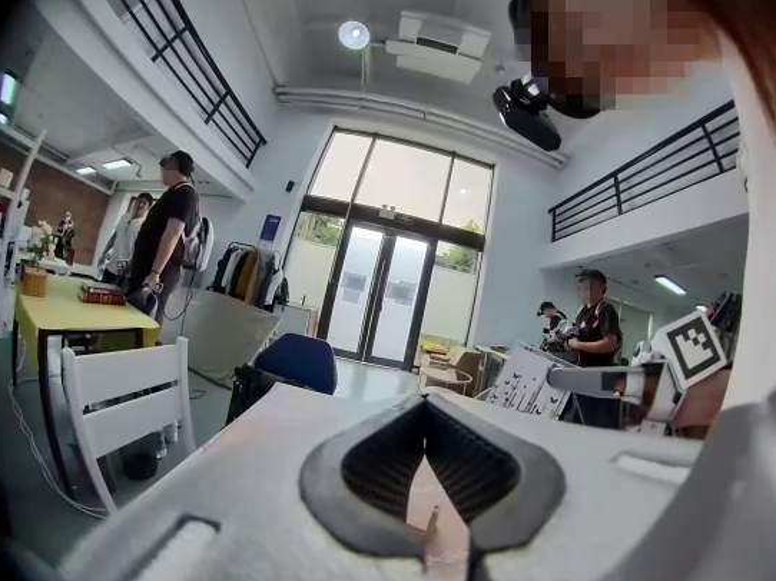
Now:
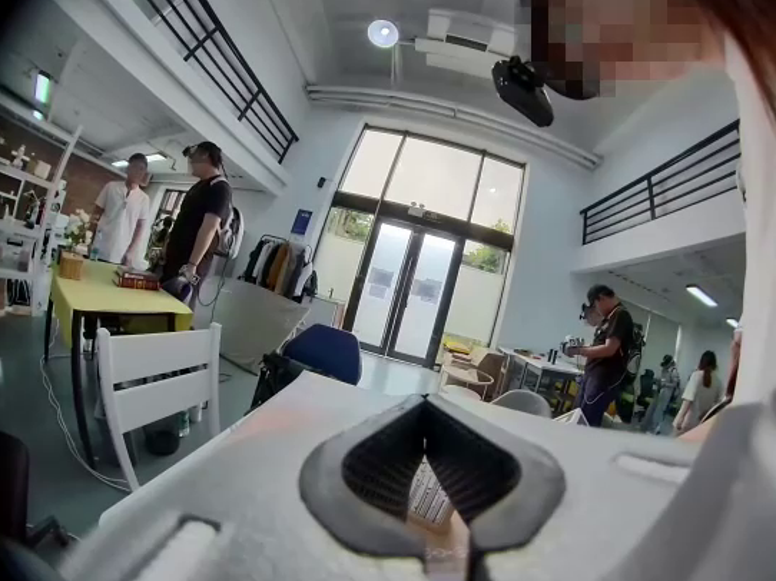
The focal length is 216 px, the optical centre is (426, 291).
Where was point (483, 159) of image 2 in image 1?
[453, 161]
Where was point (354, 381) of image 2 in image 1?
[330, 390]
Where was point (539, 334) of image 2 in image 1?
[513, 330]
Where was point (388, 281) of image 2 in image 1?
[362, 285]
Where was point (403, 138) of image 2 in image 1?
[372, 140]
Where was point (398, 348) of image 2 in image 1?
[375, 353]
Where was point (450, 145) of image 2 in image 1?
[420, 147]
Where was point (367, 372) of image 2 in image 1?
[343, 380]
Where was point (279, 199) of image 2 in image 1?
[247, 205]
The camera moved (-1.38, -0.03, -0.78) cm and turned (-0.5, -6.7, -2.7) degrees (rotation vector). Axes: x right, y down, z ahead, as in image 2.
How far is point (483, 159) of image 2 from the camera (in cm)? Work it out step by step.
Same point in image 1: (453, 161)
Lens distortion: too large to triangulate
Depth by eye: about 401.3 cm
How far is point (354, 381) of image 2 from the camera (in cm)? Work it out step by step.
Same point in image 1: (330, 390)
Lens distortion: too large to triangulate
Depth by eye: about 103.7 cm
